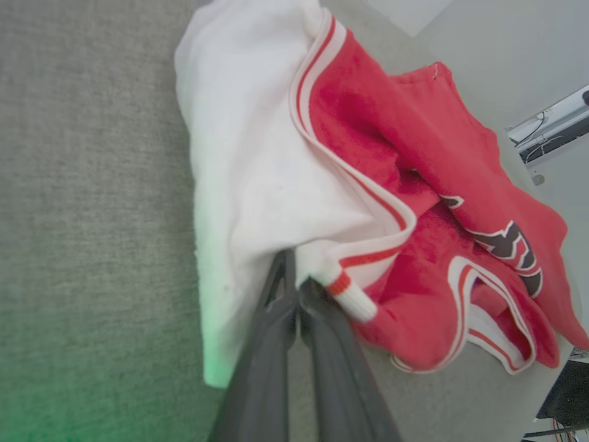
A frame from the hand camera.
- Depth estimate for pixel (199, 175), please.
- It's roughly 98 mm from the lens.
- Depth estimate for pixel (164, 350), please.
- It's roughly 83 mm from the lens.
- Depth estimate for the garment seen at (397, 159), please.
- It's roughly 167 mm from the lens.
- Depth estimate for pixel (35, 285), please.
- It's roughly 72 mm from the lens.
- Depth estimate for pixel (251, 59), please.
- It's roughly 119 mm from the lens.
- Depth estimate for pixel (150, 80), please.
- It's roughly 110 mm from the lens.
